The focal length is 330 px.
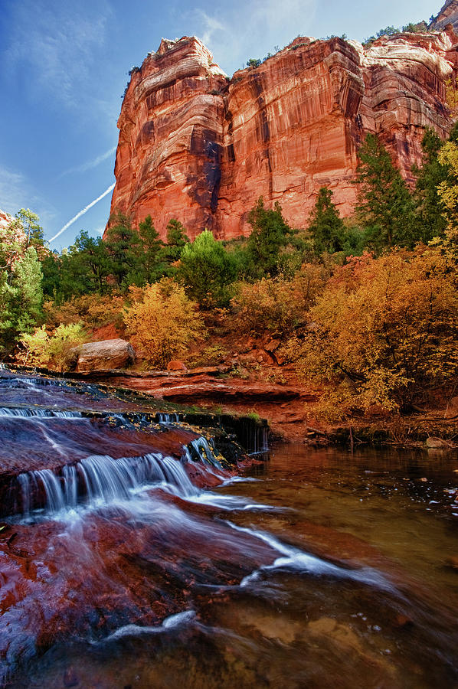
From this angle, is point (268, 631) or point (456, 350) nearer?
point (268, 631)

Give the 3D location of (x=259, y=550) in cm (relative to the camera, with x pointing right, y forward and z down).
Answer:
(31, 342, 213)

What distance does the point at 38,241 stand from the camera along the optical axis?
35.0m

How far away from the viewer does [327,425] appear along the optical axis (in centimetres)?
1319

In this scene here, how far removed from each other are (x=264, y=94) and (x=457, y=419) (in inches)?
2321

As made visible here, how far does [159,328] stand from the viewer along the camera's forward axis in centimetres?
1711

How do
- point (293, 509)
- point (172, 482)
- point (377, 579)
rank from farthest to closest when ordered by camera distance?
point (172, 482) → point (293, 509) → point (377, 579)

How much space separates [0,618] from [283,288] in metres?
17.8

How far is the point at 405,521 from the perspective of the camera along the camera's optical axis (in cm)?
405

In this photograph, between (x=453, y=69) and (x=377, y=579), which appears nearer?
(x=377, y=579)

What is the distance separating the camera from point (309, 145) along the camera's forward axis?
49219mm

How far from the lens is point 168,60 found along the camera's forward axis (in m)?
62.0

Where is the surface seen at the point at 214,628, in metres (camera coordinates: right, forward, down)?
(-0.10, 2.13, 1.84)

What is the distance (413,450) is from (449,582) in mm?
8261

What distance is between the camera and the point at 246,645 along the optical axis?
1.96m

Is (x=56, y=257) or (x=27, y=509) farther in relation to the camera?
(x=56, y=257)

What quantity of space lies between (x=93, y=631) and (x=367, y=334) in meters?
10.3

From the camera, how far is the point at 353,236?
28.7m

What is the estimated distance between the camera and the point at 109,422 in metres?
6.70

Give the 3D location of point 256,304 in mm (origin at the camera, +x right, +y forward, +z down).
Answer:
(1509, 18312, -2232)

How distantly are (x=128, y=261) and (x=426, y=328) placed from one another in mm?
26922

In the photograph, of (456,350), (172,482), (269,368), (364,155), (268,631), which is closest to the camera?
(268,631)

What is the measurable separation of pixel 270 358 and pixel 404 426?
25.8 ft
